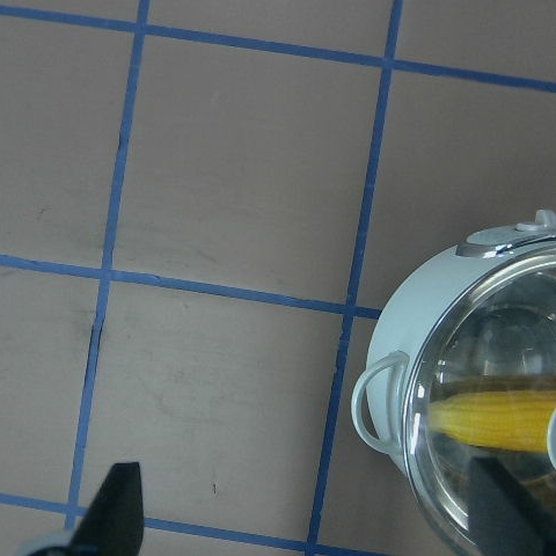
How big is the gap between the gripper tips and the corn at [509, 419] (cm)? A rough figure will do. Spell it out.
thirty-three centimetres

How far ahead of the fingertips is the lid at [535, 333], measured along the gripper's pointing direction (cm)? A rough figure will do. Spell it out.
twenty-nine centimetres

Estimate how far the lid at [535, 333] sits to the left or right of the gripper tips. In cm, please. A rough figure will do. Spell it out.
right twenty-two centimetres

